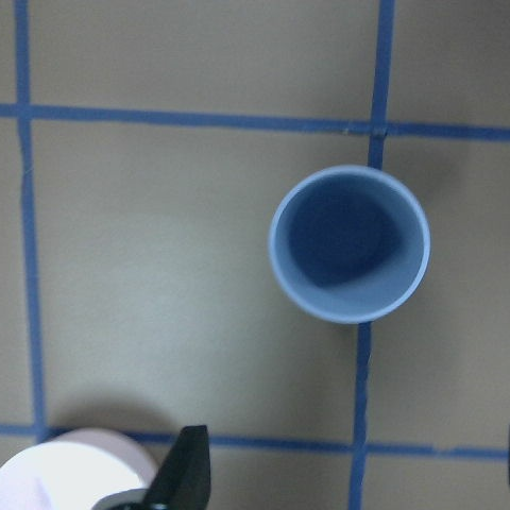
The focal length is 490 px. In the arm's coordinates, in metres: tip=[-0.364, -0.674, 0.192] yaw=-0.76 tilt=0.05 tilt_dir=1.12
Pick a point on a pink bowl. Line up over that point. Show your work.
Pink bowl: pixel (64, 476)
Where the gripper would land: (341, 319)
Error right in the image ≈ -0.210 m
Error up in the image ≈ -0.117 m
Image right, in the arm's axes = (cos(yaw), sin(yaw)) = (cos(-0.76), sin(-0.76)) = (0.725, -0.689)
Image up, in the arm's axes = (-sin(yaw), cos(yaw)) = (0.689, 0.725)
Move = error right · image right + error up · image up = -0.210 · (0.725, -0.689) + (-0.117) · (0.689, 0.725) = (-0.233, 0.060) m
Target = tip + move = (-0.364, -0.674) + (-0.233, 0.060) = (-0.597, -0.614) m
Length of the move = √((-0.233)² + 0.060²) = 0.241 m
Lined up before moving (within 0.02 m)? 0.241 ≥ 0.02, so no
